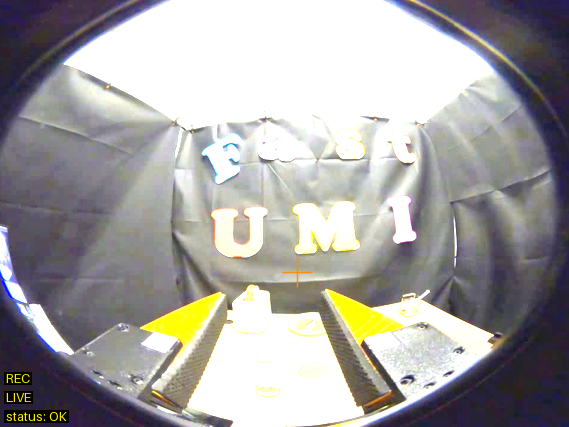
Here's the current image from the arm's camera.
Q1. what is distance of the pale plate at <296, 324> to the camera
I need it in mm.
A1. Close to 689 mm.

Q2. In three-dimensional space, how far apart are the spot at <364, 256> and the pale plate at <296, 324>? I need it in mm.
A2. About 517 mm.

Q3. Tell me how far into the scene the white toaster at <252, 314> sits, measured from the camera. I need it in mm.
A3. About 616 mm from the camera.

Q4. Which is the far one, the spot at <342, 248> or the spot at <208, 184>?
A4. The spot at <208, 184> is farther.

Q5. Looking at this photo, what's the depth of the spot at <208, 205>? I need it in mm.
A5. Looks like 1057 mm.

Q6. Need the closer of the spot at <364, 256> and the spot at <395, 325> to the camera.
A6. The spot at <395, 325> sits closer.

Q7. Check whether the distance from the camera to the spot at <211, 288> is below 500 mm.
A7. Nope.

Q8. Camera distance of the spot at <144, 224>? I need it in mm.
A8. I'd say 822 mm.

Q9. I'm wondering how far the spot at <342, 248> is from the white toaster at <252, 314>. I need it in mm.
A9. I'd say 576 mm.

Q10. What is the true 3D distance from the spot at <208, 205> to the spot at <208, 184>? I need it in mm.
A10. I get 162 mm.

